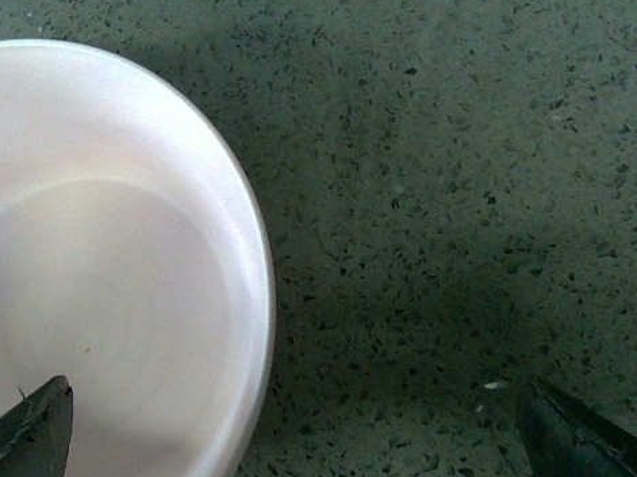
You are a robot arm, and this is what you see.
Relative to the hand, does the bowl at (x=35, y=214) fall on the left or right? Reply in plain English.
To center on the bowl at (x=35, y=214), the arm must translate left.

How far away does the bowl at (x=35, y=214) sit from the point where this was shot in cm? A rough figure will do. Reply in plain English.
The estimated depth of the bowl at (x=35, y=214) from the camera is 15 centimeters.

